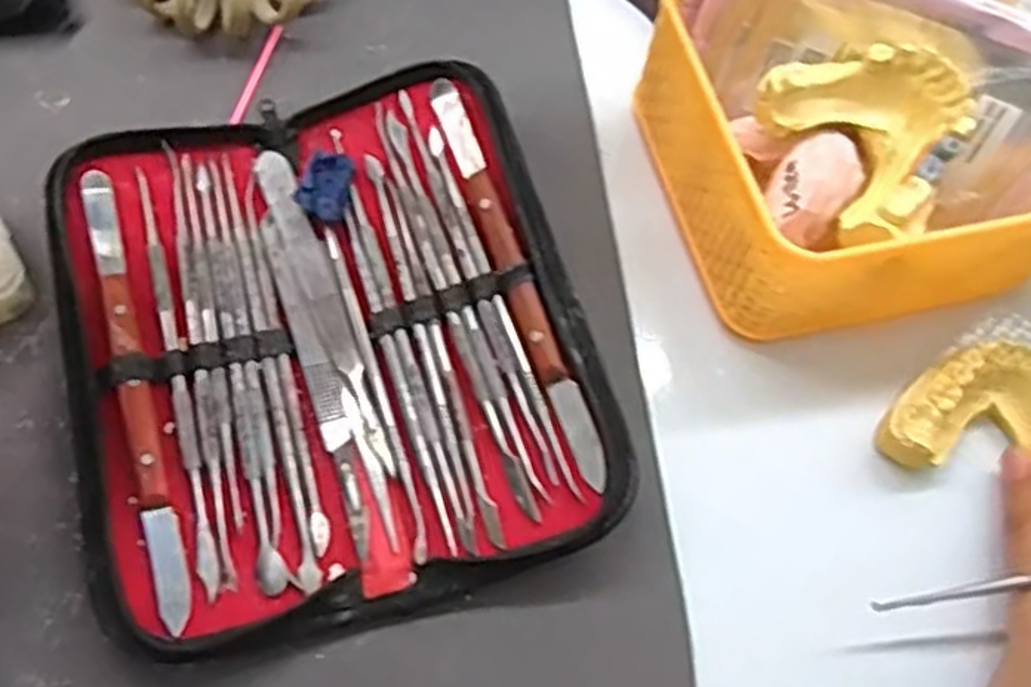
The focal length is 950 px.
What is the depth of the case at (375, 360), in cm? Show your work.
Opposite edges: (72, 438), (585, 318)
Physical size ≈ 18.4 cm
Apparent size = sqrt((585 - 72)^2 + (438 - 318)^2) = 527 px
Distance = focal length * physical size / apparent size = 950 * 18.4 / 527 = 33.2 cm
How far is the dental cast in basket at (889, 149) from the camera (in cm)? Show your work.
Opposite edges: (752, 111), (975, 111)
Physical size ≈ 7.6 cm
Apparent size = 975 - 752 = 223 px
Distance = focal length * physical size / apparent size = 950 * 7.6 / 223 = 32.4 cm
